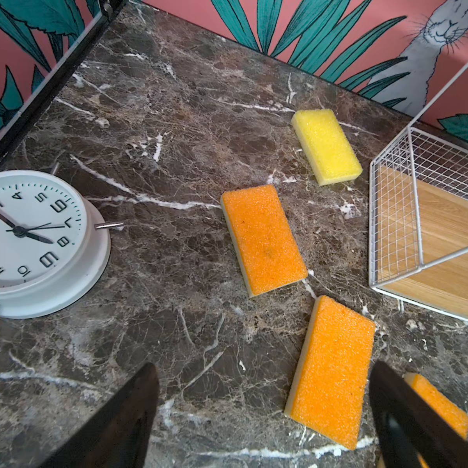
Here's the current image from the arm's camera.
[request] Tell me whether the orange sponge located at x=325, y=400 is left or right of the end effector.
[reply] right
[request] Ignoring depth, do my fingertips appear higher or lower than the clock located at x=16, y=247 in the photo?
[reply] Lower
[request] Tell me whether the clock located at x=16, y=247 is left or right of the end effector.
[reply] left
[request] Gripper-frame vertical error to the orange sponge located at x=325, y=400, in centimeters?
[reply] 16.3 down
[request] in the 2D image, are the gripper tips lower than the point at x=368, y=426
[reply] No
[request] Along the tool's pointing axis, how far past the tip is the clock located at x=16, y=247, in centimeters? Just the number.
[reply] 11.7
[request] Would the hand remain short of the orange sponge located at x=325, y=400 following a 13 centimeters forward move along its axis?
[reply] No
